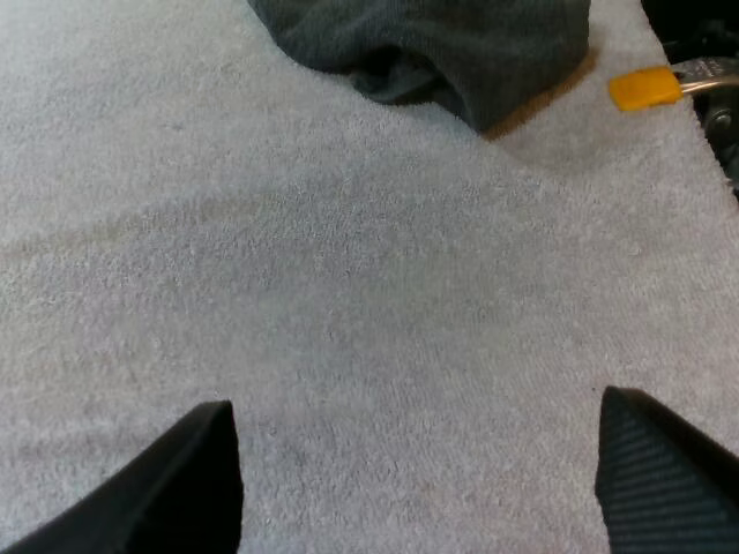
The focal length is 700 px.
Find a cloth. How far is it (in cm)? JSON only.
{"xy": [478, 57], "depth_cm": 38.1}
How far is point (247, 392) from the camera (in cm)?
32.0
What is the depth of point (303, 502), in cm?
28.4
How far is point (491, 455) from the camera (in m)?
0.284
